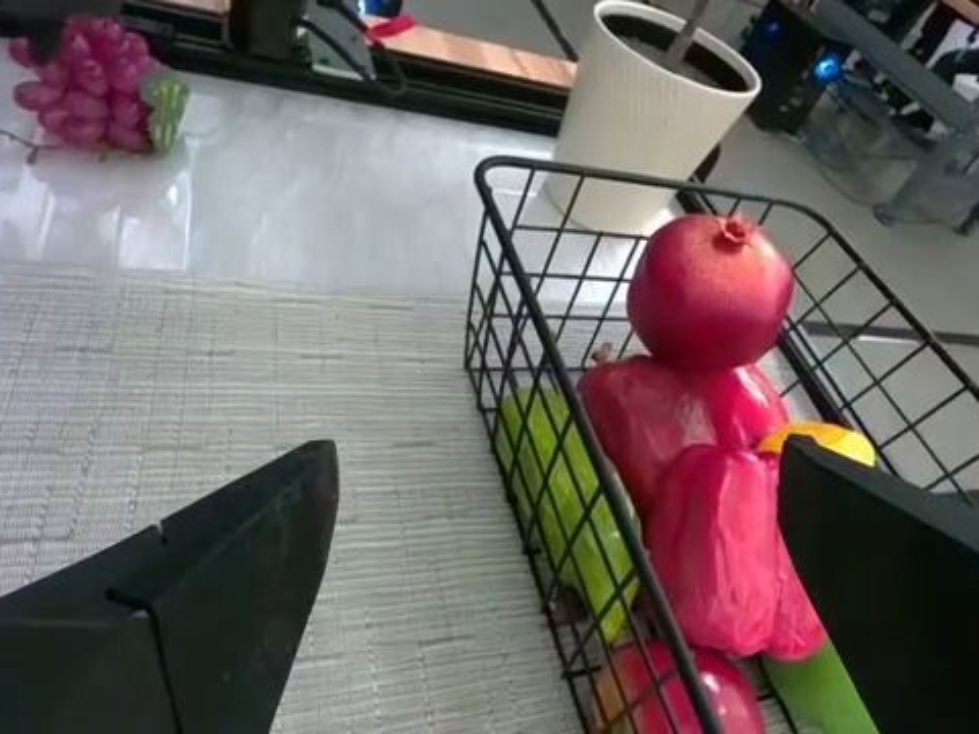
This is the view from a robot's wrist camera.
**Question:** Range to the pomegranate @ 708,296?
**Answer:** 30.5 cm

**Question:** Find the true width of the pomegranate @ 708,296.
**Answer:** 7.2 cm

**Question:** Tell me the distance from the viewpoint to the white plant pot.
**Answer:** 44.3 cm

